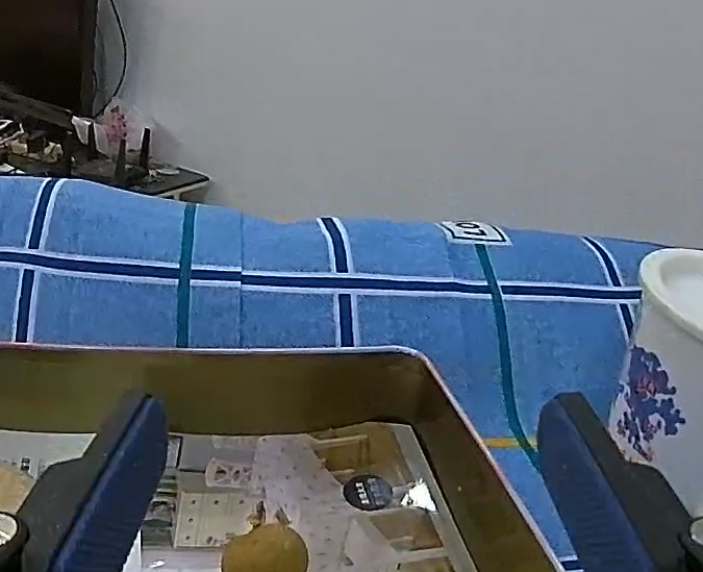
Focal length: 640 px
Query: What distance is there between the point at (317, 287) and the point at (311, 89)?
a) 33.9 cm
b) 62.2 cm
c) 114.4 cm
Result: c) 114.4 cm
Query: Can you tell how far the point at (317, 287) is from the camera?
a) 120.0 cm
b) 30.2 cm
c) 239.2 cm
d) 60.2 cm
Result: b) 30.2 cm
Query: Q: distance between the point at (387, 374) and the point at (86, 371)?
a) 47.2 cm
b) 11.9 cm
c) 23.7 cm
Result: b) 11.9 cm
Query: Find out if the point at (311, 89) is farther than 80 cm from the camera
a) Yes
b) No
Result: a) Yes
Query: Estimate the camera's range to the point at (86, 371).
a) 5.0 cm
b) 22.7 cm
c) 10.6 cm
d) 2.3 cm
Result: b) 22.7 cm
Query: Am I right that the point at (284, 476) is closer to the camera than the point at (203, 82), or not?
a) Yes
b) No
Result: a) Yes
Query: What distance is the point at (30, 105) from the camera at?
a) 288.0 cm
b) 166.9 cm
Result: b) 166.9 cm
